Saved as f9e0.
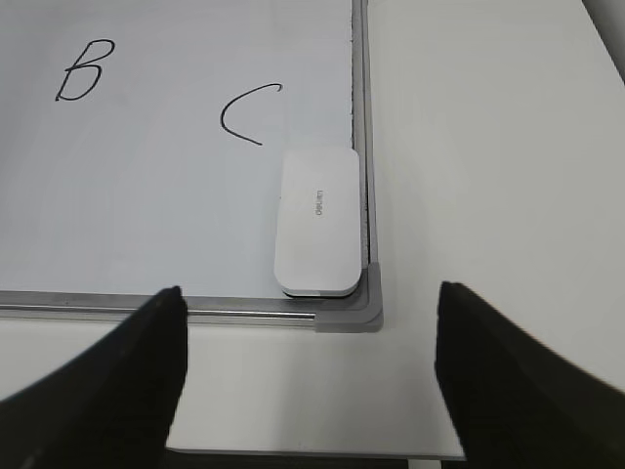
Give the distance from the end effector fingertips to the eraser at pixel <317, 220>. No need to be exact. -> 0.23 m
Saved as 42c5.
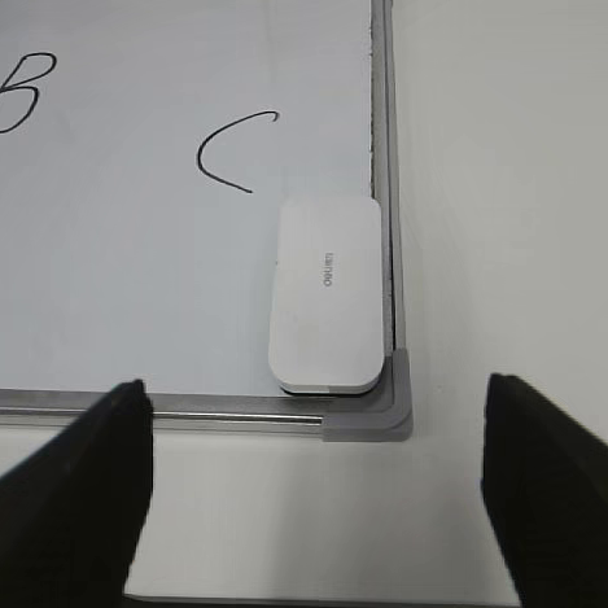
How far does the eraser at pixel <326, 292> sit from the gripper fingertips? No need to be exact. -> 0.23 m
